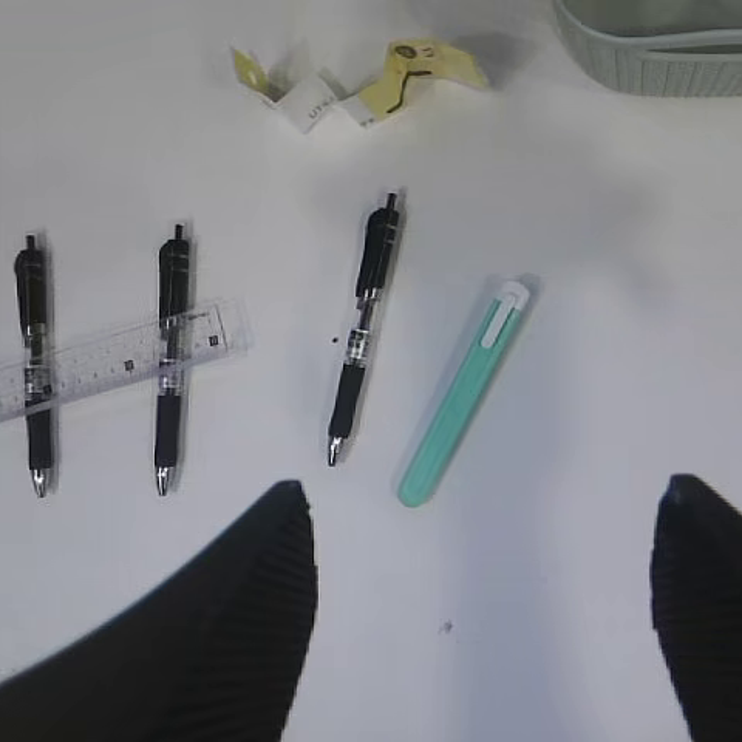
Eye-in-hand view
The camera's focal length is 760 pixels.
tool tip to the mint-green pen @ (x=469, y=391) along axis: 24.0 centimetres
